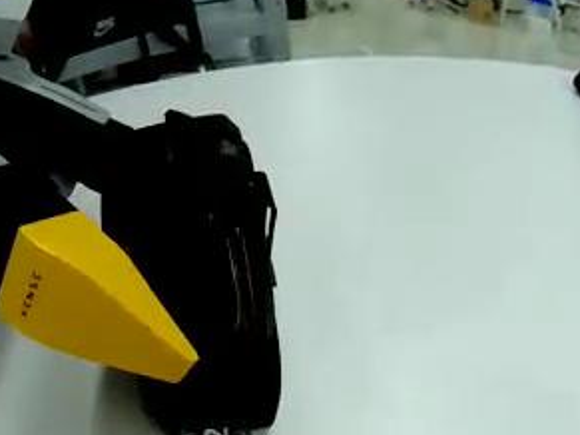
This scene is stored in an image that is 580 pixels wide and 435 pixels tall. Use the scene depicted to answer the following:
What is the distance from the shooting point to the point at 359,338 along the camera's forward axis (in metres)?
0.17

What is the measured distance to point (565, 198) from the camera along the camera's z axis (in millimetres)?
240

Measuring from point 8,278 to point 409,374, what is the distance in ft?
0.47

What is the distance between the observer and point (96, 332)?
0.290 feet

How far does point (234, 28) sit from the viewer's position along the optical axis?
38.39 inches

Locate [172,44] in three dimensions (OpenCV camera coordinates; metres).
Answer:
(-0.265, -0.417, 0.918)

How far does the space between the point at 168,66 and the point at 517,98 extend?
82.0cm

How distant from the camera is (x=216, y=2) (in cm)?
108.4

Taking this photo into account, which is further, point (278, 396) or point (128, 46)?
point (128, 46)

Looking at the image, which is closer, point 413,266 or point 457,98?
point 413,266

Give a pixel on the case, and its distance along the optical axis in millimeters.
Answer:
(218,276), 125 millimeters

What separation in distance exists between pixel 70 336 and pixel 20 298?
0.01 metres

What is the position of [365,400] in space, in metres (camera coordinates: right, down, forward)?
(0.031, 0.068, 0.148)

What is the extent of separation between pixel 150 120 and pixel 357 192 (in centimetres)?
21.1

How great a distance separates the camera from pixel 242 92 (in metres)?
0.39

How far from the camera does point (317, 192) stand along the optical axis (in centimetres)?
25.4

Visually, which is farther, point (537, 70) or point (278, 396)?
point (537, 70)

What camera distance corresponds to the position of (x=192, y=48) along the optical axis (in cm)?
93.5
